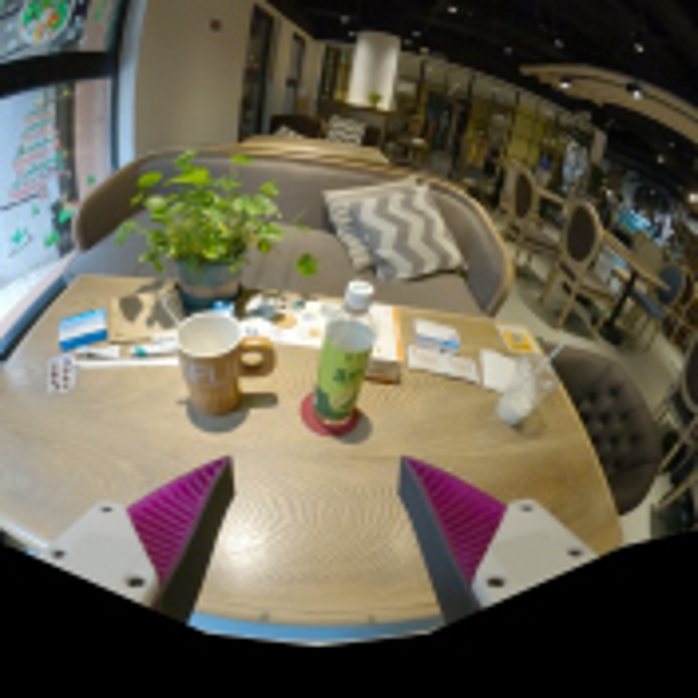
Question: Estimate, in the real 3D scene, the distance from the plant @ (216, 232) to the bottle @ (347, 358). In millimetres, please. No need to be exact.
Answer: 315 millimeters.

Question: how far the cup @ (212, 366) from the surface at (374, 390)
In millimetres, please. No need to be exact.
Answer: 278 millimeters.

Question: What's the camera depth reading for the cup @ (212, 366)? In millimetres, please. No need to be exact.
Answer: 396 millimeters.

